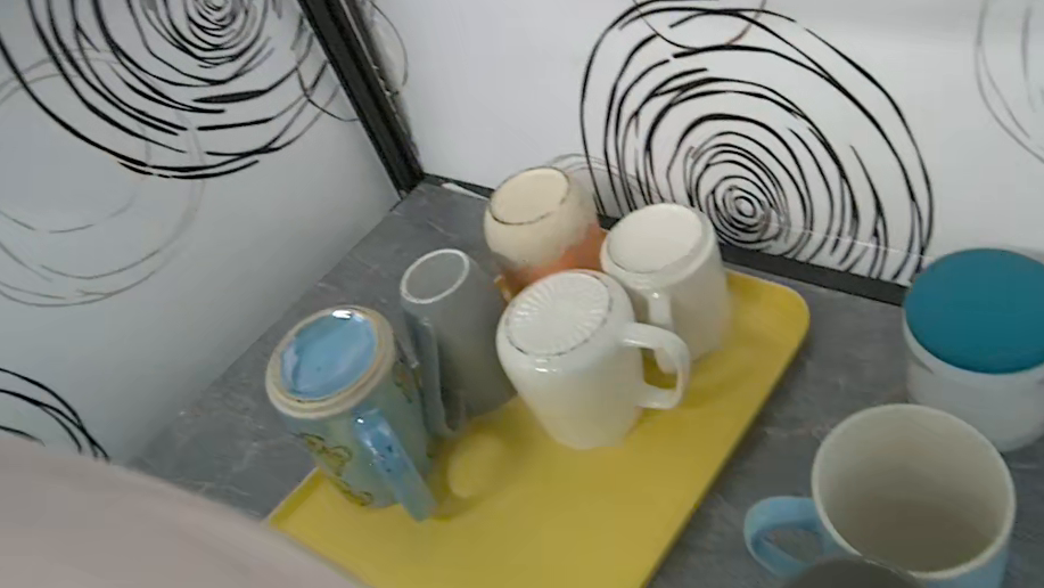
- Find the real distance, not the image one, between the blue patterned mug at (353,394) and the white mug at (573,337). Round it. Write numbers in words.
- fourteen centimetres
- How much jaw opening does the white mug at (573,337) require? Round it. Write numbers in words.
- nine centimetres
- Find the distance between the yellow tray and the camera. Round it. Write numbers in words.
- forty-seven centimetres
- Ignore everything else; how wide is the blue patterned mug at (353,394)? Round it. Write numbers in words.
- thirteen centimetres
